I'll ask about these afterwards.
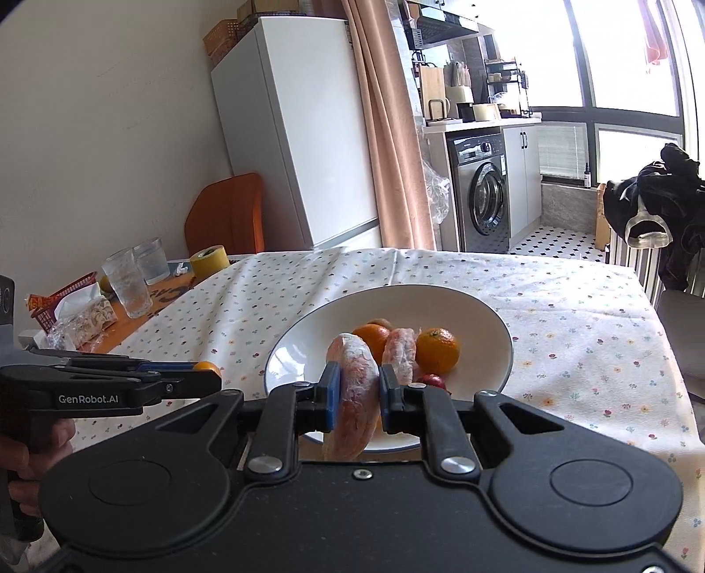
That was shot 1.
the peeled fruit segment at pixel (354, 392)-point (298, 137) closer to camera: the peeled fruit segment at pixel (354, 392)
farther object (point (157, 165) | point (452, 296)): point (157, 165)
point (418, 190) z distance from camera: 1.330 m
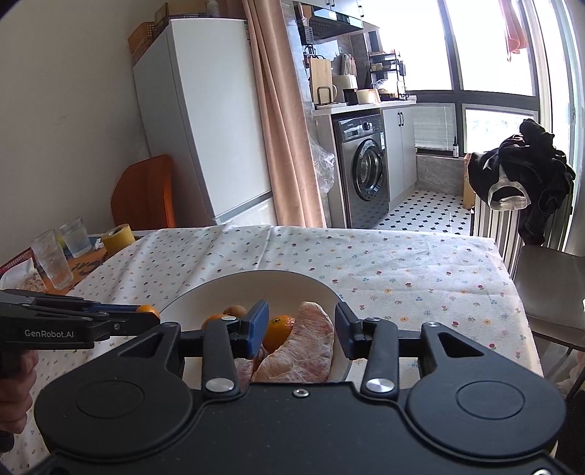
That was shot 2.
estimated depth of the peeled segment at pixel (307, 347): 0.204 m
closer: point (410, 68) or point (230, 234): point (230, 234)
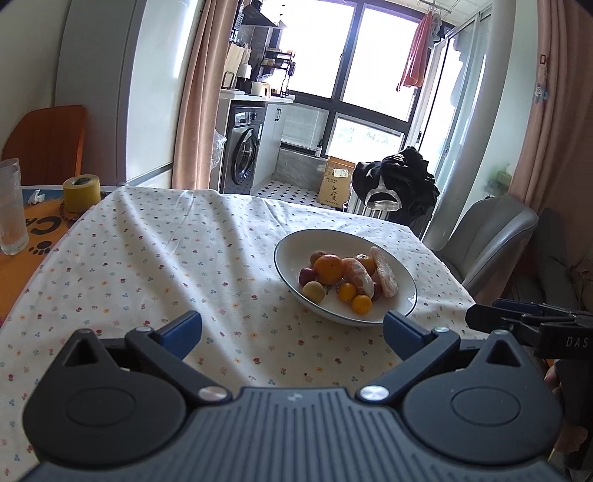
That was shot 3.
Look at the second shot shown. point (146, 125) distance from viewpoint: 1.181 m
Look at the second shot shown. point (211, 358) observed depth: 0.067 m
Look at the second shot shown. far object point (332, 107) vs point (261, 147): point (332, 107)
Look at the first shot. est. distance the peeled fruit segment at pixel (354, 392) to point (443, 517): 0.076 m
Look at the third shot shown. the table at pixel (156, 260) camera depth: 0.338 m
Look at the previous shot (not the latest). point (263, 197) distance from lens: 1.255 m
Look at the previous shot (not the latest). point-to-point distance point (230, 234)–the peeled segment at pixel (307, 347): 0.328 m
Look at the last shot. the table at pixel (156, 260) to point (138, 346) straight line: 0.296 m
